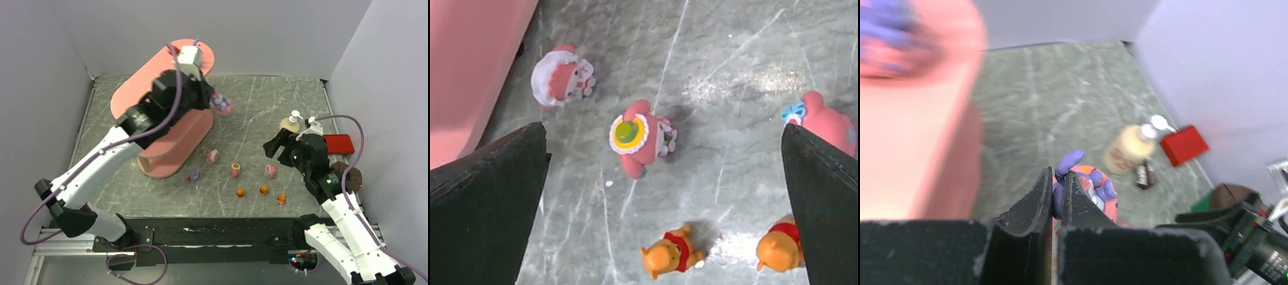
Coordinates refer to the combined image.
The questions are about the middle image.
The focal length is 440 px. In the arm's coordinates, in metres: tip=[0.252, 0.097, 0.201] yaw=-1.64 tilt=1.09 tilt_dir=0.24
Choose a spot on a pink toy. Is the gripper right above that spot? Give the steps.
Pink toy: at (637, 136)
Where the gripper would land: (809, 135)
Error right in the image ≈ -0.110 m
Error up in the image ≈ -0.002 m
Image right, in the arm's axes = (cos(yaw), sin(yaw)) = (cos(-1.64), sin(-1.64)) = (-0.069, -0.998)
Image up, in the arm's axes = (-sin(yaw), cos(yaw)) = (0.998, -0.069)
Move = error right · image right + error up · image up = -0.110 · (-0.069, -0.998) + (-0.002) · (0.998, -0.069) = (0.006, 0.110) m
Target = tip + move = (0.252, 0.097) + (0.006, 0.110) = (0.258, 0.207) m
Length of the move = √(0.006² + 0.110²) = 0.110 m
Lined up (within 0.02 m)? 0.110 ≥ 0.02, so no
